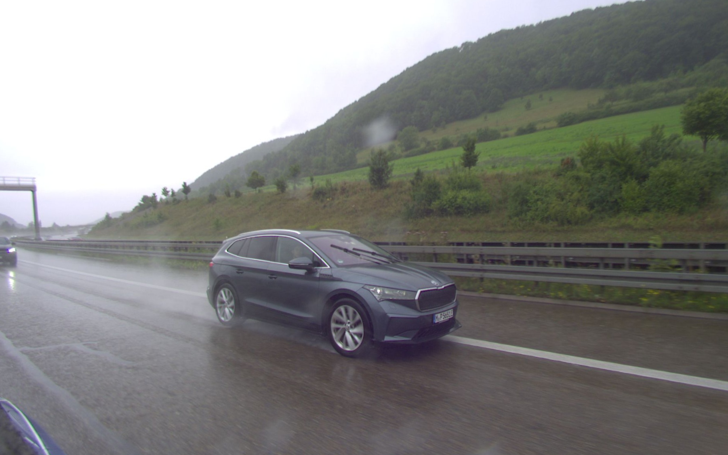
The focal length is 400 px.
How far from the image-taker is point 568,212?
97.9 feet

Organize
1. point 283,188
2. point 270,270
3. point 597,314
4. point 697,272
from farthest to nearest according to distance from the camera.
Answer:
point 283,188
point 597,314
point 697,272
point 270,270

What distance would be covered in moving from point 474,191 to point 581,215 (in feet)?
36.0

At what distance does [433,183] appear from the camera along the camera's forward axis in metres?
40.7

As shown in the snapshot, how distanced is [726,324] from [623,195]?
25066 millimetres

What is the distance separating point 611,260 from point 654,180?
2301cm

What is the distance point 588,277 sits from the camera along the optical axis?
8426mm

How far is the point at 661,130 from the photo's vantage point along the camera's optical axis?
30.2m

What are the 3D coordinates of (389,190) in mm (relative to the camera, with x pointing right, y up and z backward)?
(3318, 4682, -52725)

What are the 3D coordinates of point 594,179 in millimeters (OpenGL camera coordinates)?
(17691, 3559, -31467)

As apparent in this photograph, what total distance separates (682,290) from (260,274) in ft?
25.1

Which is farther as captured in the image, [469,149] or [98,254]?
[469,149]

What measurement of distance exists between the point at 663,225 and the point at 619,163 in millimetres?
6716

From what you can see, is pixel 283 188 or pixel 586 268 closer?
pixel 586 268

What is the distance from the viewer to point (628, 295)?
8.04 metres

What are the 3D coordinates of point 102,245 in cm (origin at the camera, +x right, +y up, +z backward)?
(-1919, -125, -2895)

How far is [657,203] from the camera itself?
90.9 feet

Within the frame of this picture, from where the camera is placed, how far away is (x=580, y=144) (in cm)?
3385

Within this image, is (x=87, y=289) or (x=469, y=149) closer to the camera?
(x=87, y=289)

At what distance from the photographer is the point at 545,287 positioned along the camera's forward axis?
9.14 metres

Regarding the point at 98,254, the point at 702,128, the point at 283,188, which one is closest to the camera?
the point at 98,254

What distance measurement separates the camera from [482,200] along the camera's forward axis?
36.4m

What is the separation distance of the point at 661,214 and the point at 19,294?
3325 cm
